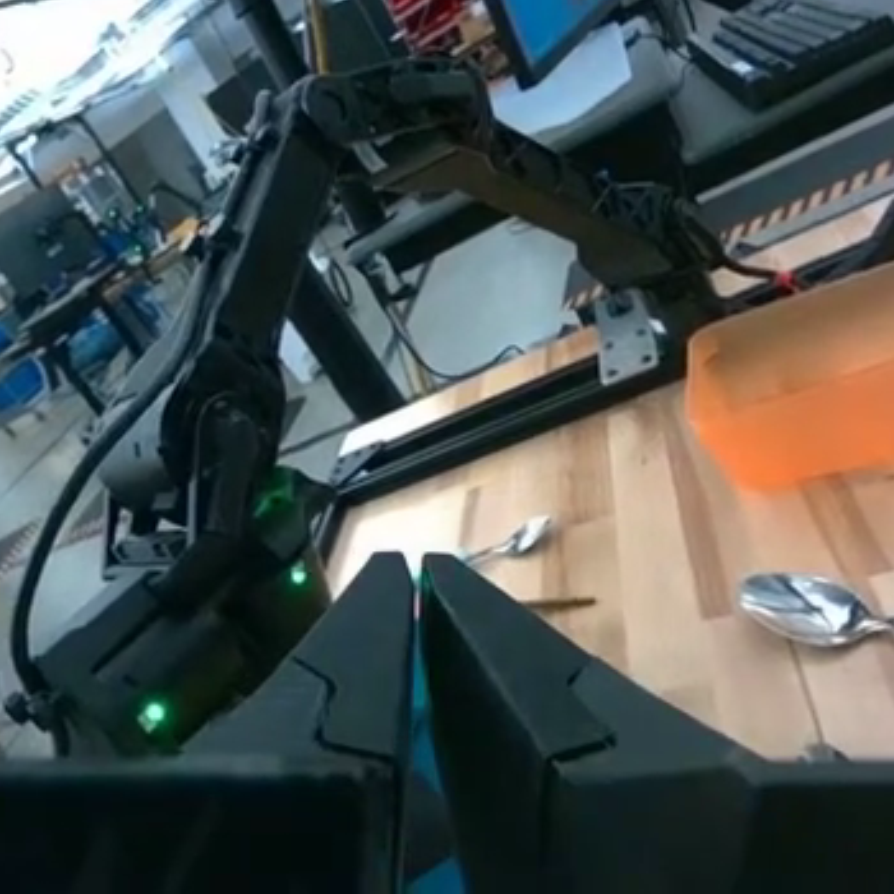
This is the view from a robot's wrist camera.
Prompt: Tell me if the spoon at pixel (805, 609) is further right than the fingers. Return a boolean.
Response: True

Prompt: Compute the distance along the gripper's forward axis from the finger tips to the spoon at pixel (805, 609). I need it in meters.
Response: 0.269 m.

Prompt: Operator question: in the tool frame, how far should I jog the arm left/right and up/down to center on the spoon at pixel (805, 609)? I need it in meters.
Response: Right 0.226 m / down 0.168 m.

